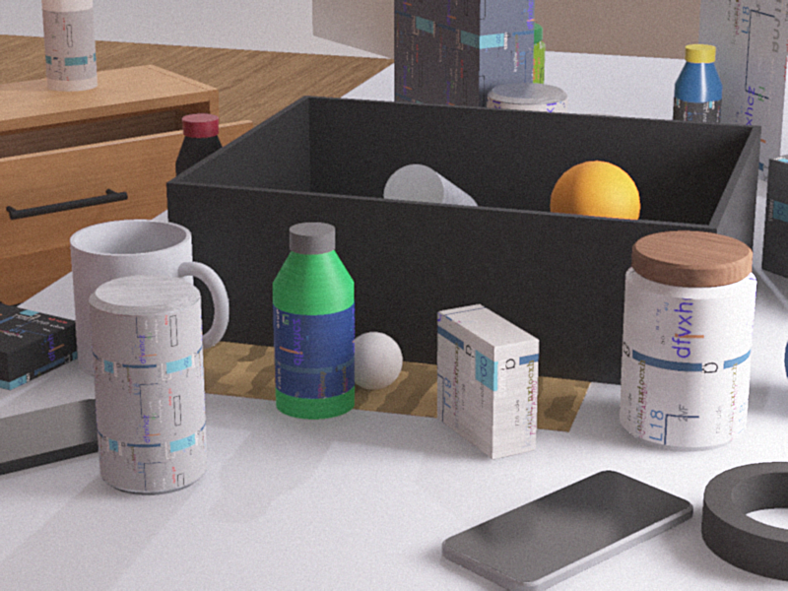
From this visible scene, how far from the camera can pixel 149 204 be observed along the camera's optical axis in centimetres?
224.6

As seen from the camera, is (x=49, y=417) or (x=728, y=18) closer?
(x=49, y=417)

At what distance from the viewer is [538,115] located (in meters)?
1.475

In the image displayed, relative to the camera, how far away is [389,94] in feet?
6.853

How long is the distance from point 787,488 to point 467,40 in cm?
72.3

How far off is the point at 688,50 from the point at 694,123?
0.999ft

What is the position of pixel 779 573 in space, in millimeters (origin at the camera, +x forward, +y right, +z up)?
(950, 211, -153)

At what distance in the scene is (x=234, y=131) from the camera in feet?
7.511

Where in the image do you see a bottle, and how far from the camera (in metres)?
(313, 327), 1.136 metres

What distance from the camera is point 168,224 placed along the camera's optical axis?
1.261 metres

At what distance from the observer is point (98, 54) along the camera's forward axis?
6.254 m

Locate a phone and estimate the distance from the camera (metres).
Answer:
[566,531], 0.989 metres

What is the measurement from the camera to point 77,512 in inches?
40.58

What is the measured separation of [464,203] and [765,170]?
43.7 cm

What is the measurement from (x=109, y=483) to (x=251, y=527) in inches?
4.04

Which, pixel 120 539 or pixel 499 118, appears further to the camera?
pixel 499 118

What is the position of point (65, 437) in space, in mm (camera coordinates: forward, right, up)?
(1113, -211, -91)

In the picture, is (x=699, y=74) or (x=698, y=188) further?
(x=699, y=74)

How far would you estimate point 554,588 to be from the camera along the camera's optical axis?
0.943 meters
